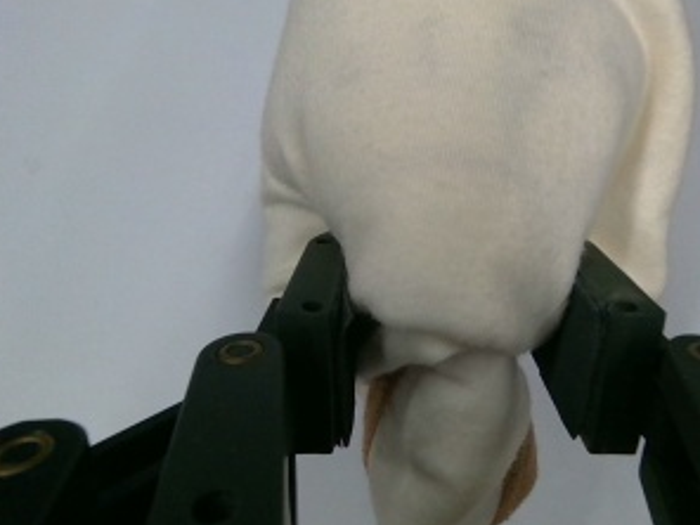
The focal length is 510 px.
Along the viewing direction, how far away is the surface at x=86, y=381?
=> The surface at x=86, y=381 sits about 20.0 cm away.
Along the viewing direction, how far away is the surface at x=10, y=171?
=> The surface at x=10, y=171 sits about 22.7 cm away.
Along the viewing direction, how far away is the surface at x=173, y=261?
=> The surface at x=173, y=261 sits about 20.2 cm away.
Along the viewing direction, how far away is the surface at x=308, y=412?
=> The surface at x=308, y=412 sits about 8.0 cm away.
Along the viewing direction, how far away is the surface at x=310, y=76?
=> The surface at x=310, y=76 sits about 8.9 cm away.
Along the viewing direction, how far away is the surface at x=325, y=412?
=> The surface at x=325, y=412 sits about 8.0 cm away.
